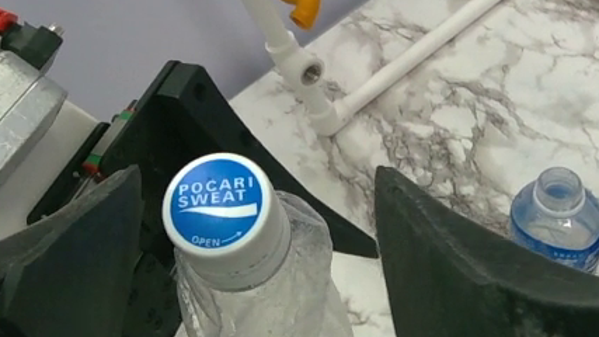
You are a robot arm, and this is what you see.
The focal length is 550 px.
> If a plan requires the blue-labelled bottle seen at 559,221 to be right of the gripper in the camera view, is that requirement met?
Options: no | yes
yes
> Suppose this photo were printed on window glass so it reads correctly from indoors. Seen from indoors, is the white cap seen at 225,218 to the right or left of the blue-labelled bottle seen at 559,221?
Options: right | left
left
